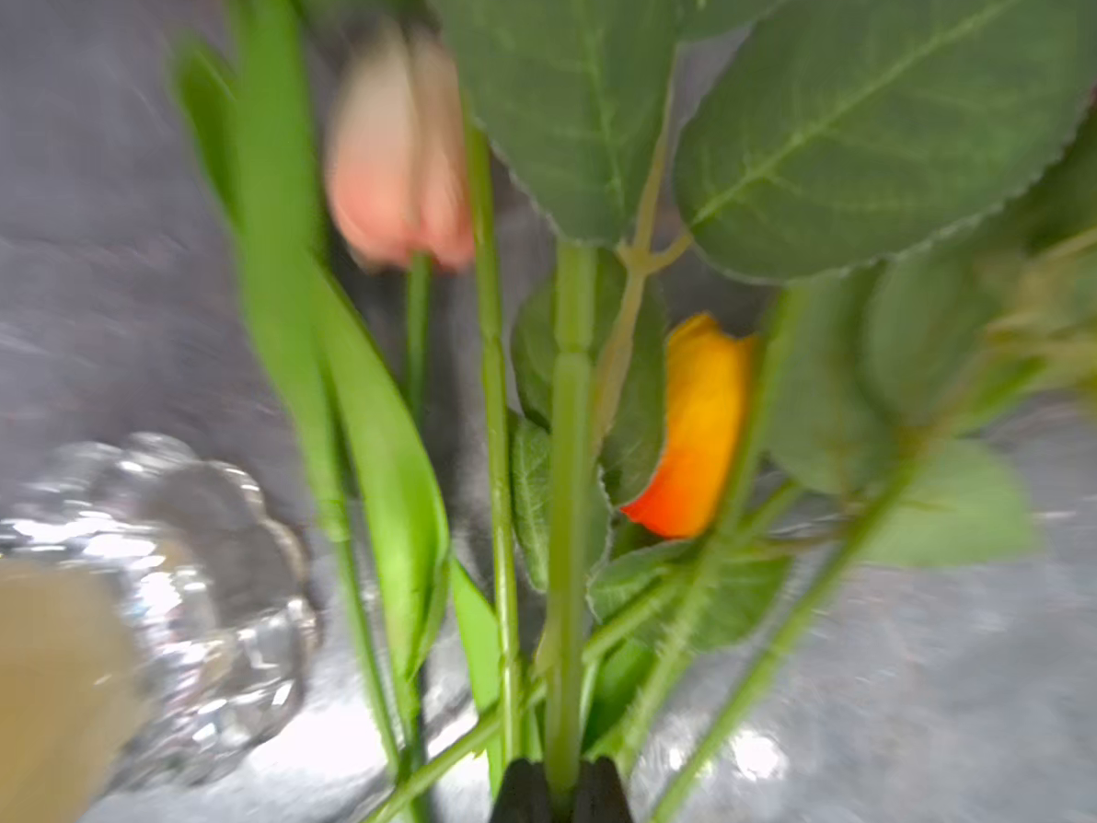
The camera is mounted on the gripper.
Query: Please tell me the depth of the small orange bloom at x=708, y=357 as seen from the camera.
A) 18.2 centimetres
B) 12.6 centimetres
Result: B)
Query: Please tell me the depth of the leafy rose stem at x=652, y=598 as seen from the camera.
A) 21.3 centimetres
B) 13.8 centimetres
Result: B)
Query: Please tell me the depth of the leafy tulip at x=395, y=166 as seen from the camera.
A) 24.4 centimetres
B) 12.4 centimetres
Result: B)
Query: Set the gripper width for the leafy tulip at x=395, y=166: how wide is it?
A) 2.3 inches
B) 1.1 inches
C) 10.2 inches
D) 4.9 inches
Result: B)
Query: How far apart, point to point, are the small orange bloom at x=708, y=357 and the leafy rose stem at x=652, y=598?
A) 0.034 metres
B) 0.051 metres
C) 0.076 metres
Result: B)
